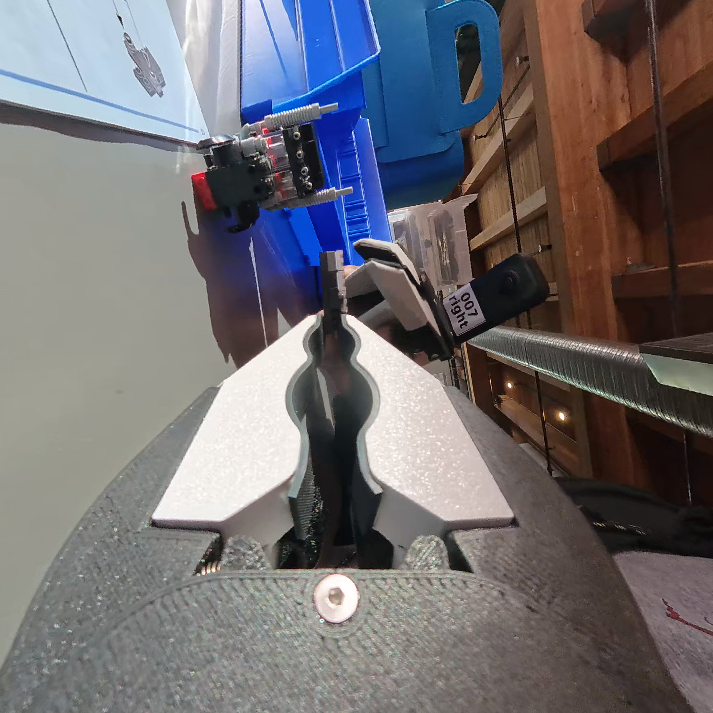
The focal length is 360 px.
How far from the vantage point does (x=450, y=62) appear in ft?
1.932

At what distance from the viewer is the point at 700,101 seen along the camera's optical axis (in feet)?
8.093

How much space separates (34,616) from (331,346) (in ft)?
0.638

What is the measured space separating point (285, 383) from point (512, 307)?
257 millimetres

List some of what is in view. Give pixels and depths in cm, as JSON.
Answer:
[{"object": "open instruction booklet", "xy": [22, 20], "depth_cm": 8.1}, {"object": "blue bin", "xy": [305, 34], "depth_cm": 26.7}, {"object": "grey table", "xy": [45, 345], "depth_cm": 7.6}, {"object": "partly built lego model", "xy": [261, 168], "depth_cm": 16.2}]

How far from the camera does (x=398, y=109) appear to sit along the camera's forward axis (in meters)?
0.602

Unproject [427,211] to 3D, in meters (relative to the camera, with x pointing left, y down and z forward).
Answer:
(-0.349, -0.725, 1.834)

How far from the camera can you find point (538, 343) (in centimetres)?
400.8

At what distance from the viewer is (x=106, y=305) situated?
95 millimetres

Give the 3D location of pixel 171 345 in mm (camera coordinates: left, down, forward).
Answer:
(66, -4, 123)

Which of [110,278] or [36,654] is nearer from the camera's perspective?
[36,654]

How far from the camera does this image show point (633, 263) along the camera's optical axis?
11.976 feet

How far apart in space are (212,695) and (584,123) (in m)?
4.637

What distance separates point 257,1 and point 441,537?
424mm

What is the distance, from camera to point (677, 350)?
79.61 inches

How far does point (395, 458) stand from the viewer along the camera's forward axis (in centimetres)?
7.6

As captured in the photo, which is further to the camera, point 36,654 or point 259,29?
point 259,29

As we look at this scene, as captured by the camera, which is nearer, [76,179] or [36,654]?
[36,654]
